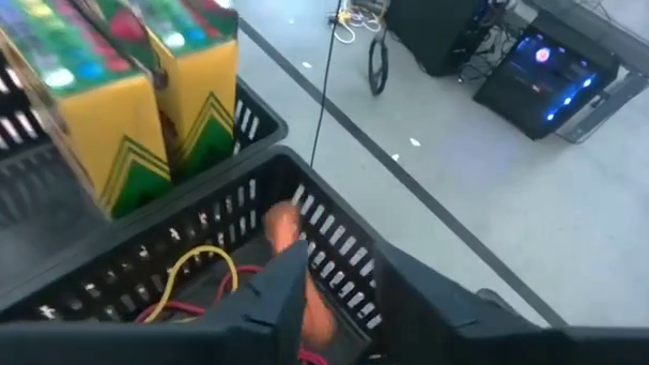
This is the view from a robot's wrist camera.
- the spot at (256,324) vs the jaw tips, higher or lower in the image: lower
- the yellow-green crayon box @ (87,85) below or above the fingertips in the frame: above
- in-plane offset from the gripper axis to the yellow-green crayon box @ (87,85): left: 3.0 in / up: 2.0 in
